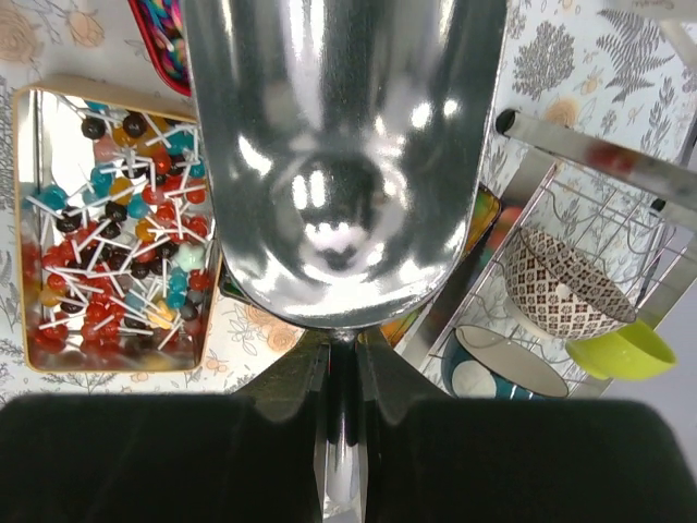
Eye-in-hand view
Is the distance from the camera to pixel <518, 113> smaller than the distance from the camera to pixel <412, 396>? True or false?
False
Depth to pixel <599, 381>, please. A rough figure will do.
0.52 m
How far do you reckon pixel <418, 275> is from pixel <310, 113>? A rough figure will do.
0.05 m
Depth reading at pixel <234, 130>? A rough figure will do.
0.09 m
Quick sanity check: pixel <310, 113> more than 0.065 m out from the camera? True or false?
True
